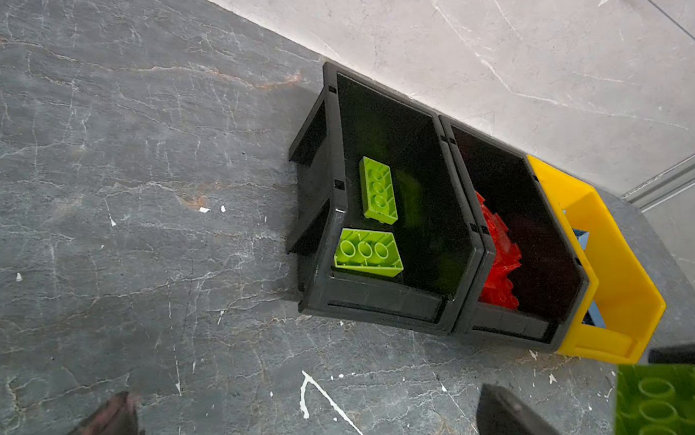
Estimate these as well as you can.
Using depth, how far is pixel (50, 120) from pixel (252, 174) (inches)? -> I get 5.6 in.
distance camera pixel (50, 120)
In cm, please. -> Estimated at 22.1 cm.
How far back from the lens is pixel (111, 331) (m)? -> Looks like 0.180 m.
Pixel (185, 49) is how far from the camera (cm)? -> Around 32.6 cm.
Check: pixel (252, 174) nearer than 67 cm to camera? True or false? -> True
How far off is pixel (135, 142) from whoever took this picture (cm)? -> The depth is 24.6 cm.
